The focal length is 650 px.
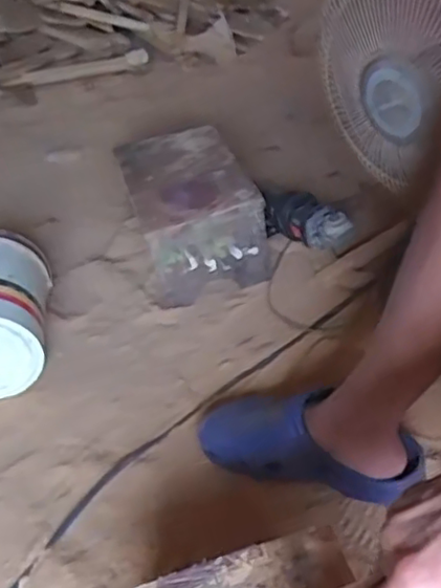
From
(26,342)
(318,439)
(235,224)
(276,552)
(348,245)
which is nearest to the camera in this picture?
(276,552)

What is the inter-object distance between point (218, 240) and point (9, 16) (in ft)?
2.94

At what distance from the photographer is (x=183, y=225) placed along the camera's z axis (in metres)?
1.01

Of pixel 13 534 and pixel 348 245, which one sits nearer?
pixel 13 534

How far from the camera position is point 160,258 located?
103.1cm

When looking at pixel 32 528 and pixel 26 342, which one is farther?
pixel 26 342

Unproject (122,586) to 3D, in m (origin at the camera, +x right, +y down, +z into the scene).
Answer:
(-0.110, 0.326, 0.736)

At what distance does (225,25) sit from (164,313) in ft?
3.58

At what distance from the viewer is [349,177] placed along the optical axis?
54.87 inches

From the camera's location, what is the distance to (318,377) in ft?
3.01

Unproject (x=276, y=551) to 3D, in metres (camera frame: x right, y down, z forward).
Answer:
(0.047, 0.216, 0.551)

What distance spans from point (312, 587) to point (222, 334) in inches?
21.46

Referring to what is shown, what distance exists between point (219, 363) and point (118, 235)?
1.311ft

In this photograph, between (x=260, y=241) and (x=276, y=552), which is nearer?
(x=276, y=552)

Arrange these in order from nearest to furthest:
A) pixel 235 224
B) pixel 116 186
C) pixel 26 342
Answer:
pixel 26 342, pixel 235 224, pixel 116 186

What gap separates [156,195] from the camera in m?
1.07

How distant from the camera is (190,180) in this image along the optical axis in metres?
1.09

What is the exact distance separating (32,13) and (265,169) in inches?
26.72

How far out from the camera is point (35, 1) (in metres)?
1.55

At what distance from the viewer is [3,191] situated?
1.40 m

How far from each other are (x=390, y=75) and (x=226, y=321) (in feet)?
1.55

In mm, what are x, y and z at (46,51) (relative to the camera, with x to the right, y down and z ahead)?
(-431, -601, 1613)

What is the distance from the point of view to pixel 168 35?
1726 mm
